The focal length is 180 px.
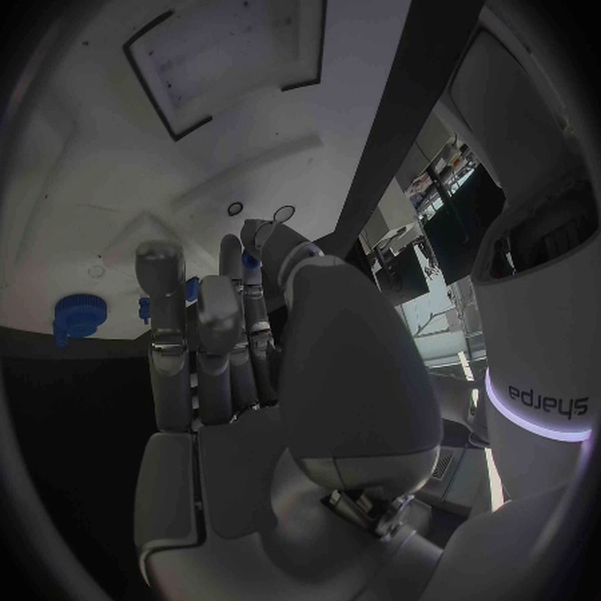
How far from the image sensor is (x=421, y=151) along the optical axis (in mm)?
716

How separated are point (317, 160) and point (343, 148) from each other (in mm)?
28

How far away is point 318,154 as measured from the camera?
11.5 centimetres

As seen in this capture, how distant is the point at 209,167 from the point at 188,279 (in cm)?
11.8

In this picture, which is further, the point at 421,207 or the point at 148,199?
the point at 421,207

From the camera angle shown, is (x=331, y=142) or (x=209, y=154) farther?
(x=331, y=142)

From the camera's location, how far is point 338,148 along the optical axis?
12.5 cm

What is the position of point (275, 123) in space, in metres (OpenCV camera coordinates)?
(-0.013, -0.084, 0.086)

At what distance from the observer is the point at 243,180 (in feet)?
0.346

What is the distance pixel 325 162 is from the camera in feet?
0.428

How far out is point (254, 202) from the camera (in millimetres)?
129

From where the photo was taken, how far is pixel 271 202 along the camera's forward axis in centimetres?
14.0

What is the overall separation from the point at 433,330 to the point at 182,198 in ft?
13.486

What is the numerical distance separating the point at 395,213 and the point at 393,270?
413 millimetres

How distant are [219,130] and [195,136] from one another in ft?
0.043

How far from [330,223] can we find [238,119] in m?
0.187

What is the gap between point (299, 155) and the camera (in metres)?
0.109

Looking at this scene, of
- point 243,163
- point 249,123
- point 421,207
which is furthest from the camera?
point 421,207

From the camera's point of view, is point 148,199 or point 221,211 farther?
point 221,211

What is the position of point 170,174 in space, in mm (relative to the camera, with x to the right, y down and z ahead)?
(-74, -59, 77)

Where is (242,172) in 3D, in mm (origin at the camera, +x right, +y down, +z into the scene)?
(-36, -65, 100)

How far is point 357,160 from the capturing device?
14.8cm

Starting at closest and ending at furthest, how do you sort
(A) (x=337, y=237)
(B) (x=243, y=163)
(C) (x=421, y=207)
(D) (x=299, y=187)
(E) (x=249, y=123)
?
(E) (x=249, y=123)
(B) (x=243, y=163)
(D) (x=299, y=187)
(A) (x=337, y=237)
(C) (x=421, y=207)
